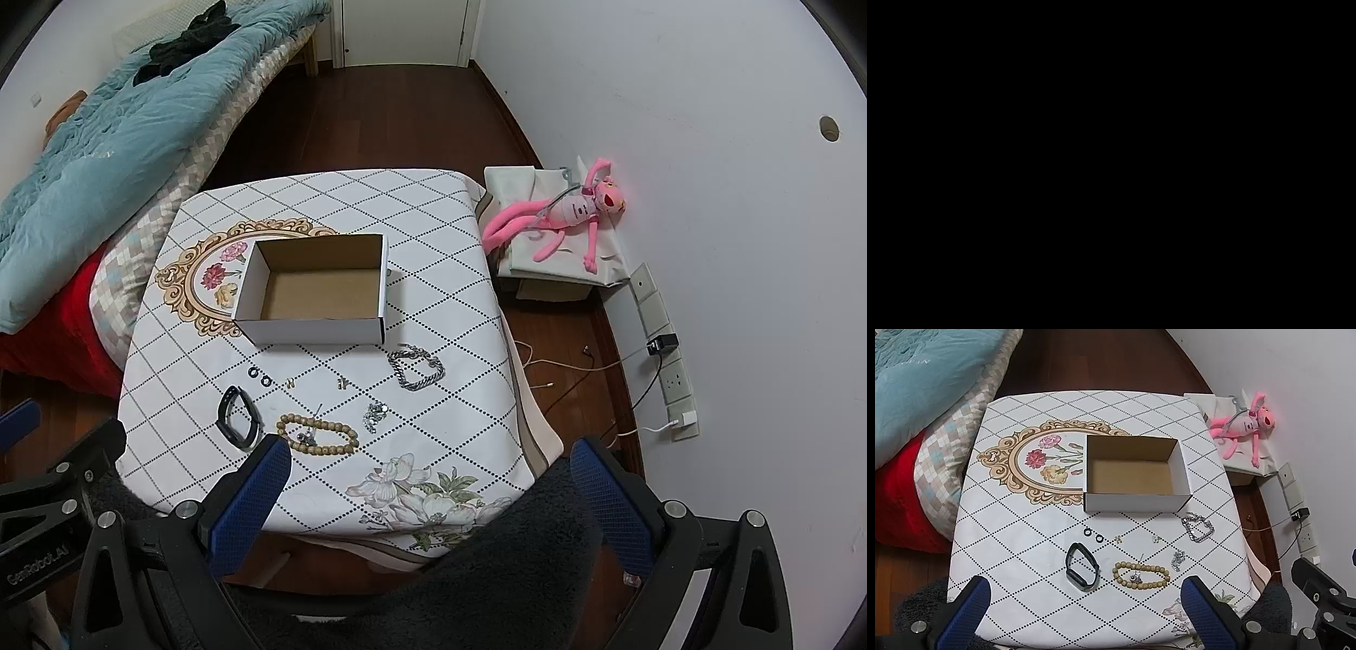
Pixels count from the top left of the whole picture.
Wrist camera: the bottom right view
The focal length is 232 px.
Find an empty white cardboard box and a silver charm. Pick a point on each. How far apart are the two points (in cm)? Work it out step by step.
Empty white cardboard box: pixel (1135, 476), depth ~ 44.1 cm
Silver charm: pixel (1177, 560), depth ~ 37.5 cm
Offset across the image ~ 16.4 cm
Depth offset = 44.1 - 37.5 = 6.6 cm
Straight-line distance = sqrt(offset across the image**2 + depth offset**2) = sqrt(16.4**2 + 6.6**2) = 17.7 cm
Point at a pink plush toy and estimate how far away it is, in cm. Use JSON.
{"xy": [1247, 427], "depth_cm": 74.3}
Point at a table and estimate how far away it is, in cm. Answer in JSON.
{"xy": [1045, 594], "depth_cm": 35.5}
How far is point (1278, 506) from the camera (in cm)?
71.6
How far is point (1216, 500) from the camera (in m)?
0.421
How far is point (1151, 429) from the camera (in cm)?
49.6
